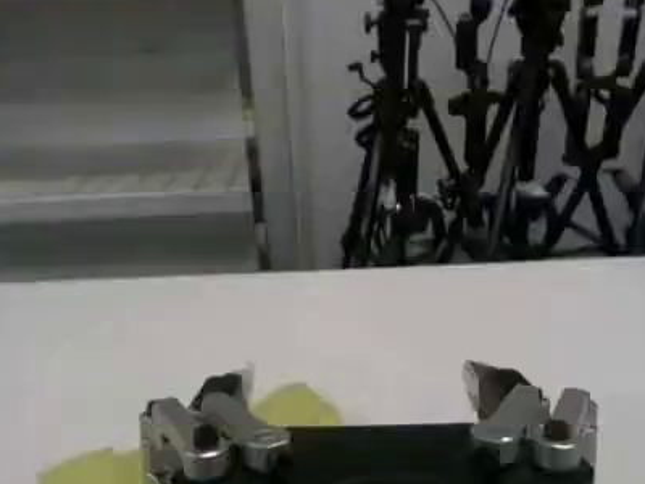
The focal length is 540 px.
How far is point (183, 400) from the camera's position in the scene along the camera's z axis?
0.329 m

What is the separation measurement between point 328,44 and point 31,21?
0.658m

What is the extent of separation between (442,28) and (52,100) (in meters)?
0.939

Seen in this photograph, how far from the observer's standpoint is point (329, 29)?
1.341 m

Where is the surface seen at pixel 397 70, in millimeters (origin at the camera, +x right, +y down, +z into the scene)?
(137, -309, 973)

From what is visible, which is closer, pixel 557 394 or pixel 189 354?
pixel 557 394

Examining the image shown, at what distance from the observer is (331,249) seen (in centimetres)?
149.0

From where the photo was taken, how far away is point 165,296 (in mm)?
461

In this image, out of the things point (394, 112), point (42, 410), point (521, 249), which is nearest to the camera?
point (42, 410)

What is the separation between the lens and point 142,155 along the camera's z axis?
1185mm

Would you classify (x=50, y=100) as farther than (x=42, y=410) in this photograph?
Yes

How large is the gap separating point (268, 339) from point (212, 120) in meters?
0.957

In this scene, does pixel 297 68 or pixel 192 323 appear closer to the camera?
pixel 192 323

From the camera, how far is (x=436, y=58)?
4.423ft

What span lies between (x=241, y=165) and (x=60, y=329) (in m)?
0.676

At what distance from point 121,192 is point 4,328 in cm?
56.5

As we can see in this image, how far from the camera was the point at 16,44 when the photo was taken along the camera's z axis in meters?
1.216

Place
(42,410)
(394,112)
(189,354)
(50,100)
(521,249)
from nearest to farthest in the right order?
(42,410)
(189,354)
(394,112)
(521,249)
(50,100)

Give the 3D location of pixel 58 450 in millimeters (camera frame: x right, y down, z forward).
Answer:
(-146, 116, 297)

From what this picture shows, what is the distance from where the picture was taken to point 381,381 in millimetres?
335

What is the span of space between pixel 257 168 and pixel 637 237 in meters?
0.733

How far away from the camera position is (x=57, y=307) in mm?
454

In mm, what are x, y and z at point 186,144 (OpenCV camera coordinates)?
(-310, -221, 1251)
